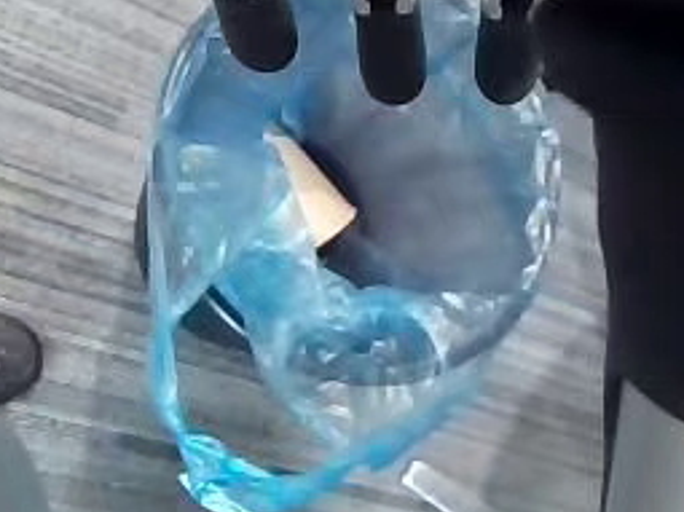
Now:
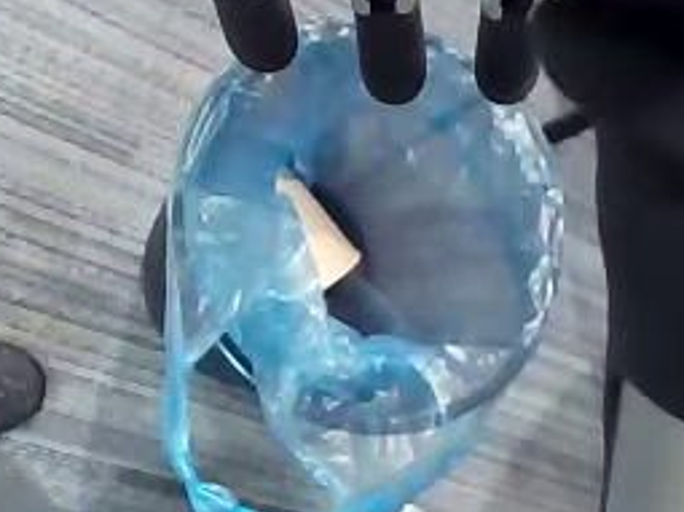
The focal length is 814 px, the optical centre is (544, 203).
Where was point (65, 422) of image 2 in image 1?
[65, 391]
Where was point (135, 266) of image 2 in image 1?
[127, 232]
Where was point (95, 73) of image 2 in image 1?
[75, 36]
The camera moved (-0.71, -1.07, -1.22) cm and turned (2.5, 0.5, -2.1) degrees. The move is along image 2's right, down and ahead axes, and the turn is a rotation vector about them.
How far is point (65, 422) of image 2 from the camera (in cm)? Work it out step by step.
Same point in image 1: (65, 391)
Lens distortion: small
Corrected for the turn = (65, 391) rotated by (-2.5, -0.5, 2.1) degrees = (43, 412)
Shift in x = 43 - 65 = -22 px
Pixels from centre = 43 - 544 = -501 px
Depth = (focal length · move right - pixels from centre · move ahead) / shift = (814 · (-0.71) - (-501) · (-1.22)) / (-22) = (-577.94 - 611.22) / (-22) = -1189.16 / (-22) = 54.1 cm
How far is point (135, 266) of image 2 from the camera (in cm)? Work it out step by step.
Same point in image 1: (127, 232)
Lens distortion: small
Corrected for the turn = (127, 232) rotated by (-2.5, -0.5, 2.1) degrees = (116, 252)
Shift in x = 116 - 135 = -19 px
Pixels from centre = 116 - 544 = -428 px
Depth = (focal length · move right - pixels from centre · move ahead) / shift = (814 · (-0.71) - (-428) · (-1.22)) / (-19) = (-577.94 - 522.16) / (-19) = -1100.1 / (-19) = 57.9 cm
